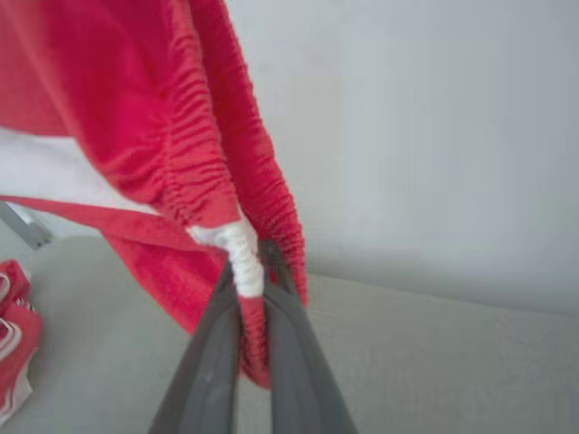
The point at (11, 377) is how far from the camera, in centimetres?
28.5 centimetres
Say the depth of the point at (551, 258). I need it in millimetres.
347 millimetres
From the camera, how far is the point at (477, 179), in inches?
12.5 inches
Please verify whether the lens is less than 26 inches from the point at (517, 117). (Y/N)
Y
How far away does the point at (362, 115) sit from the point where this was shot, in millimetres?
314 millimetres
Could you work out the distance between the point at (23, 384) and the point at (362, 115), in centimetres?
46.5 centimetres
